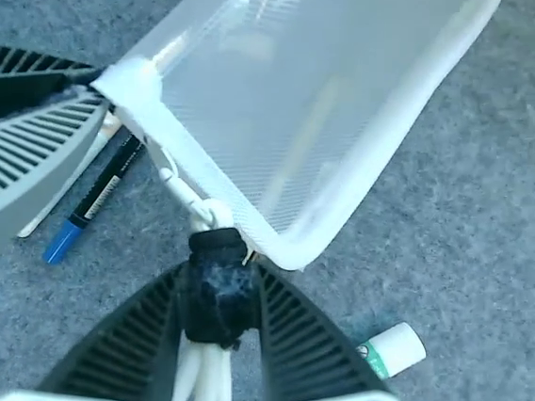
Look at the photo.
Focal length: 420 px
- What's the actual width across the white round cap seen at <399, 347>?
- About 2.2 cm.
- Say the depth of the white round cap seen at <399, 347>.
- About 21.4 cm.
